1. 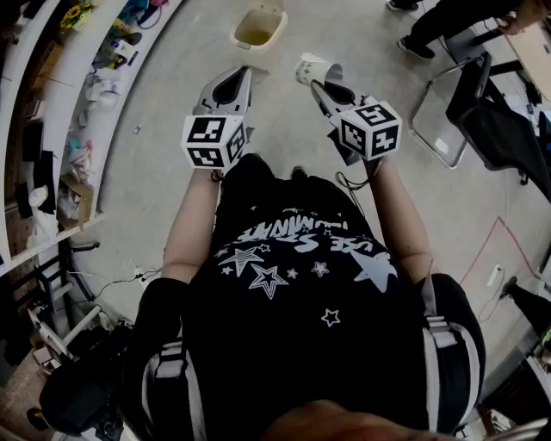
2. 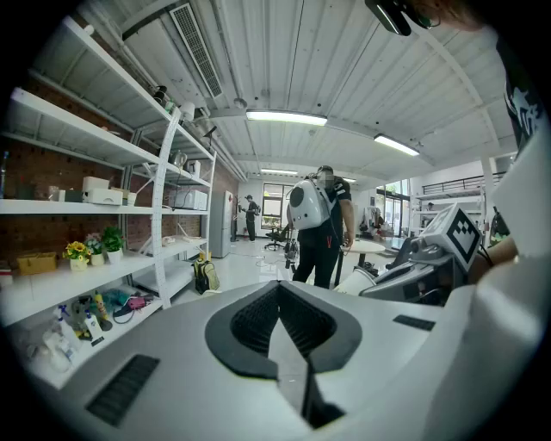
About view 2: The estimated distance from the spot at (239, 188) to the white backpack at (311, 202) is 14.3 feet.
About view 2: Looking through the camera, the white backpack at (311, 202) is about 3.2 feet away.
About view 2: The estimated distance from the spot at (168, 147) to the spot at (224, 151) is 6.8 feet.
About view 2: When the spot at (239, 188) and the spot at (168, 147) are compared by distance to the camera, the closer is the spot at (168, 147).
